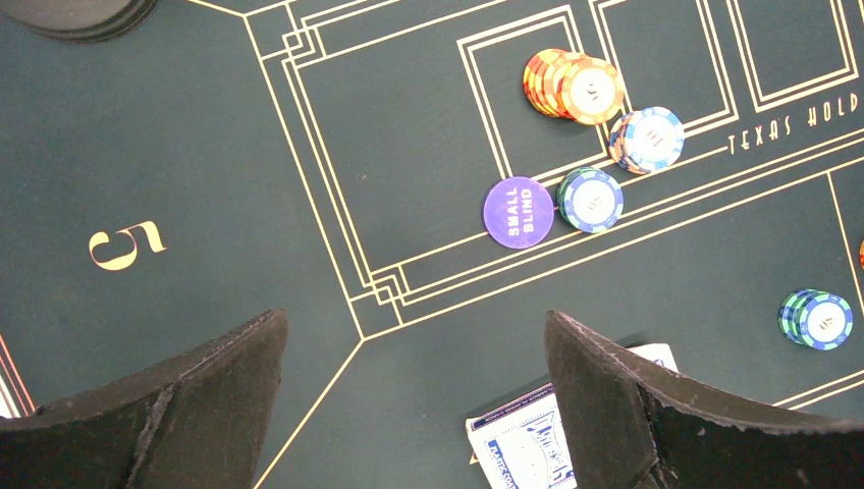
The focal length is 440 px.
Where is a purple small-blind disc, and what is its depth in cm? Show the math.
Location: (517, 206)
Edges: (519, 176), (519, 248)
Span in pixels = 248 - 176 = 72 px
Physical span ≈ 4.7 cm
Depth = focal length * physical span / span in pixels = 440 * 4.7 / 72 = 28.7 cm
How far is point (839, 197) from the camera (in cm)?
30.8
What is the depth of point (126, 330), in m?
0.277
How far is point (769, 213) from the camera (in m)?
0.305
